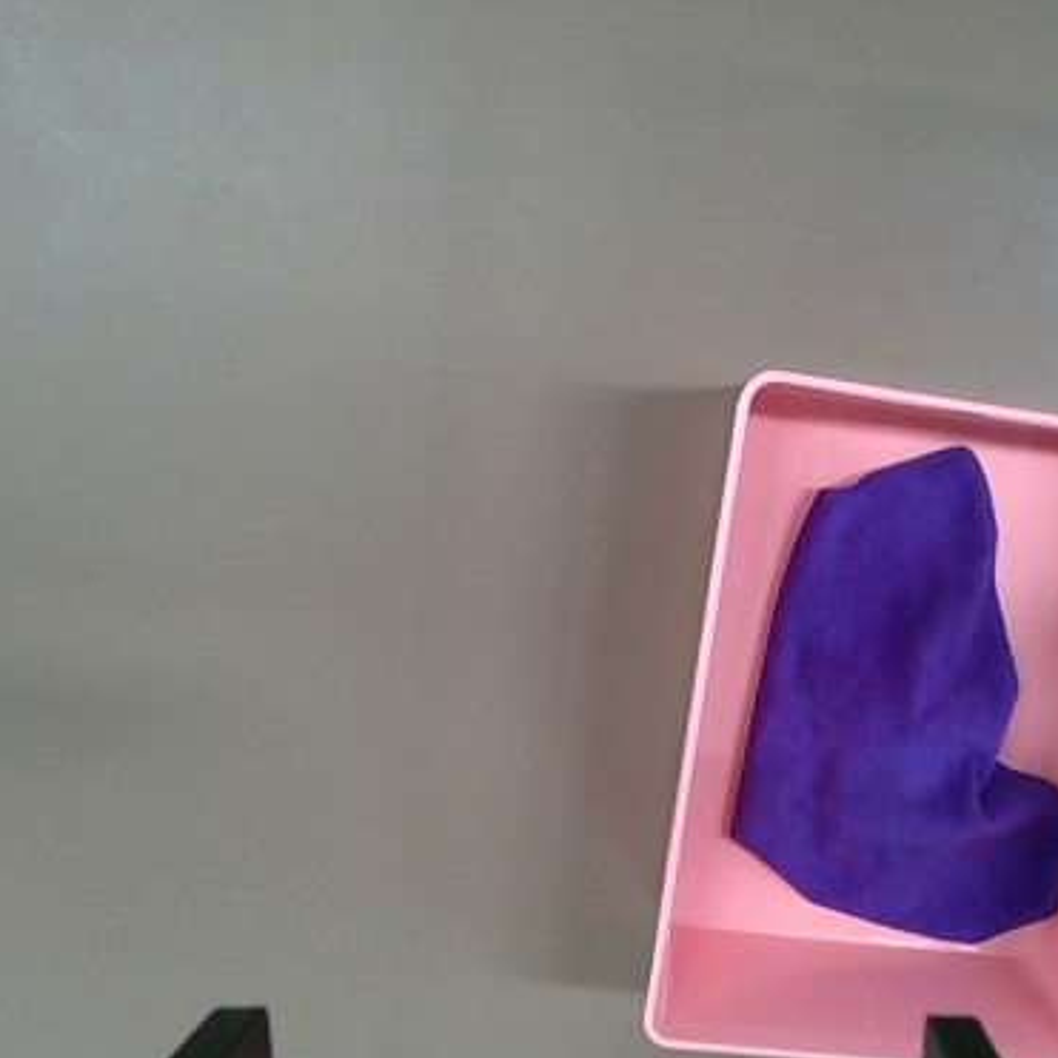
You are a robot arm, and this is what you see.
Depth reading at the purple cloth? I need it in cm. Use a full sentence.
The camera depth at the purple cloth is 58 centimeters.
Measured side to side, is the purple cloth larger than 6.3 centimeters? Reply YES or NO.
YES.
